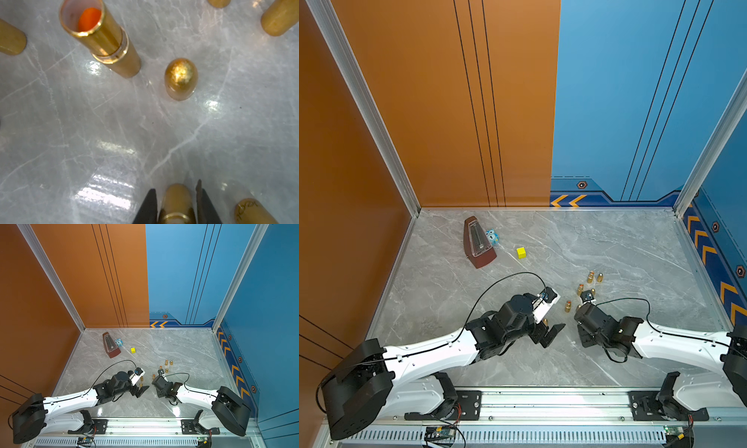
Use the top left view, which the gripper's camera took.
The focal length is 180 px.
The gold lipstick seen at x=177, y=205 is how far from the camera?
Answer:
3.4 in
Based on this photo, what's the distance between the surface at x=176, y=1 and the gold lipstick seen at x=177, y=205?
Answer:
4.7 in
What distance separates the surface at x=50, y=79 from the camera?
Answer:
5.2 in
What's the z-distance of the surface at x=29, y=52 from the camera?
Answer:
5.3 in
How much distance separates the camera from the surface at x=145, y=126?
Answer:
4.7 in
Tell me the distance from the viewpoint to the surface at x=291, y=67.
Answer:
4.1 in
